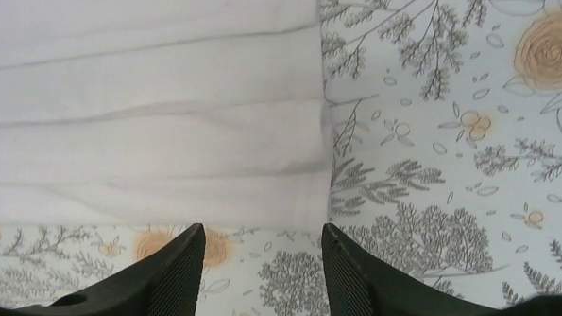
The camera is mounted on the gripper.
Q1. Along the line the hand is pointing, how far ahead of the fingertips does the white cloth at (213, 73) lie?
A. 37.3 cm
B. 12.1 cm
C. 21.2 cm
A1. B

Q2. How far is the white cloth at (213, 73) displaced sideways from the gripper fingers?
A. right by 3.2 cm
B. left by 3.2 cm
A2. B

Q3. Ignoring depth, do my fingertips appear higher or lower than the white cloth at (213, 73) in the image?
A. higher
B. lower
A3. B

